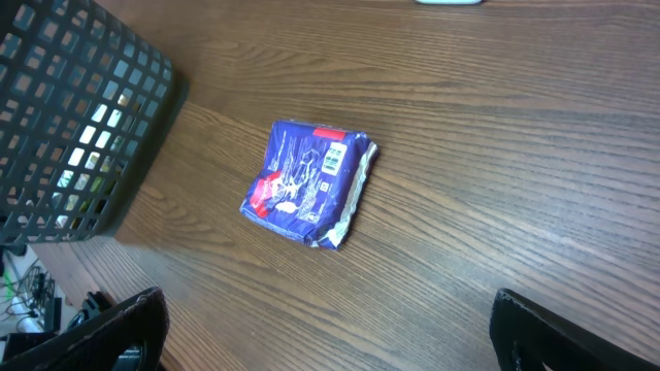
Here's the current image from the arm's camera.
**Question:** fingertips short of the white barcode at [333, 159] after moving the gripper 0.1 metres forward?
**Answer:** yes

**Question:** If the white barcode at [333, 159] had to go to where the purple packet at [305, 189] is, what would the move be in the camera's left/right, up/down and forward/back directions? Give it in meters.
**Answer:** 0.029 metres to the left, 0.031 metres down, 0.008 metres forward

